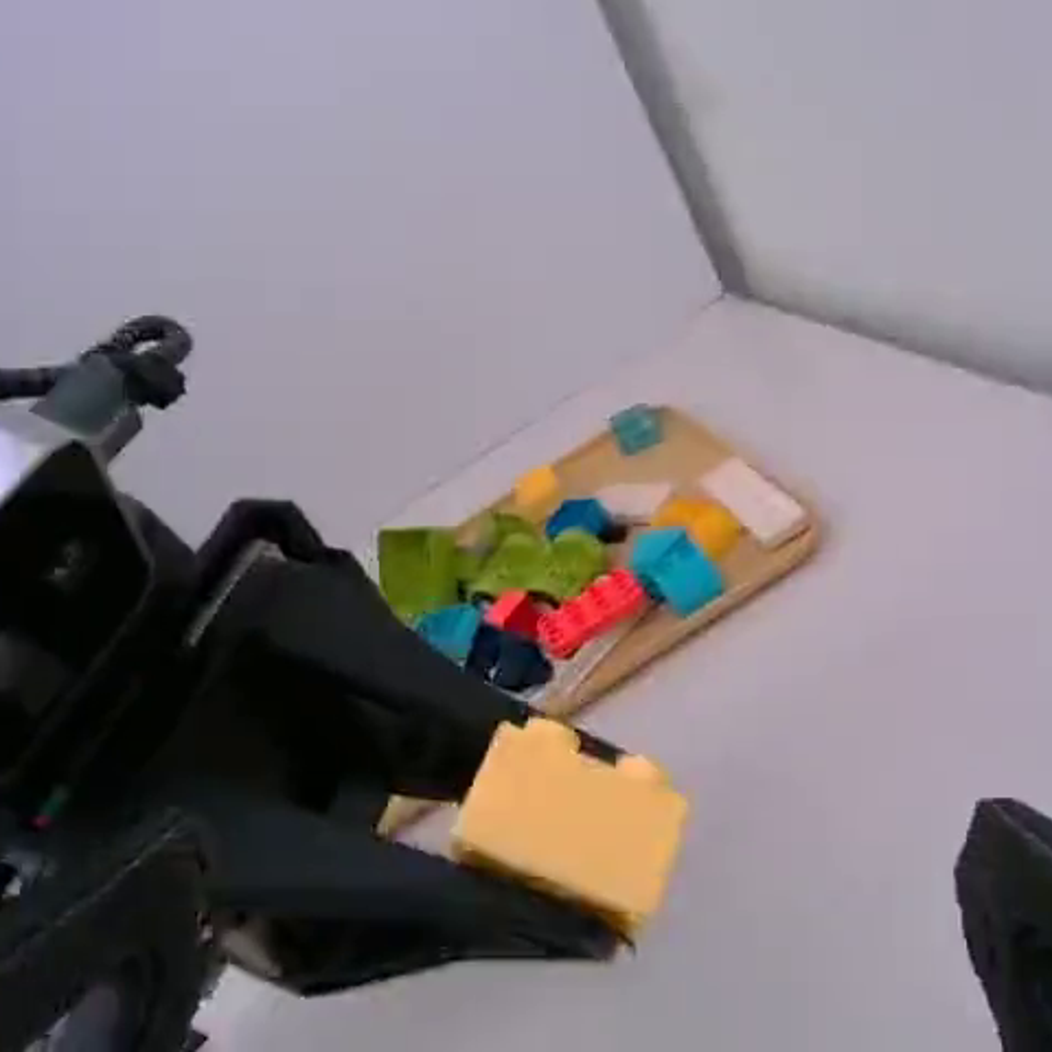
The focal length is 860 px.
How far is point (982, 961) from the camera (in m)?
0.091
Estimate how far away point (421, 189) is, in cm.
72.5
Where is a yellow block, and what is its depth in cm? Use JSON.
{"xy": [570, 820], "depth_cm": 12.9}
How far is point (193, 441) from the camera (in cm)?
74.4
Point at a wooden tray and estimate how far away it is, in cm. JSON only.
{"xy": [698, 454], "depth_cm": 63.5}
